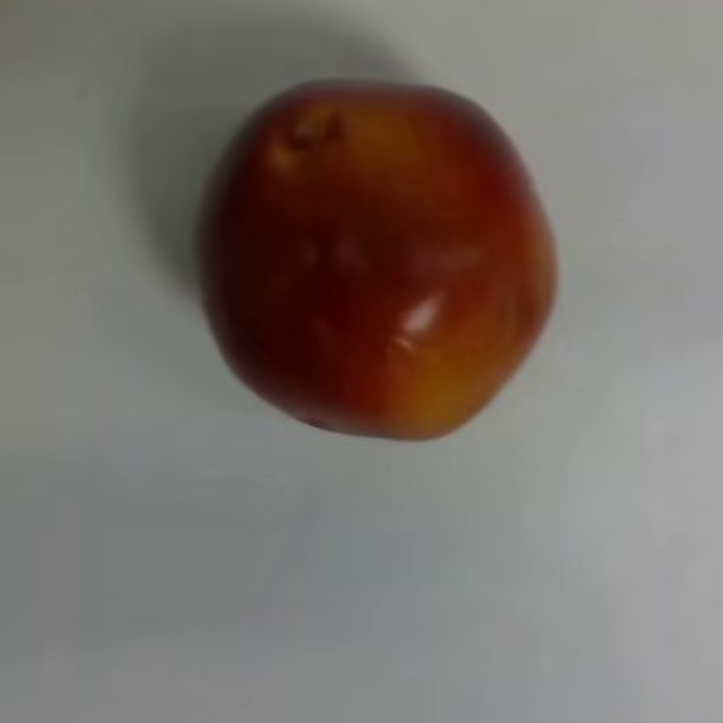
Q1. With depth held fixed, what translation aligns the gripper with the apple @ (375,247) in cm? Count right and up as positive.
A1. -0.7, +2.5

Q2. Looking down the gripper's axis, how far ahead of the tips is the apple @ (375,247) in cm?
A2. 8.9

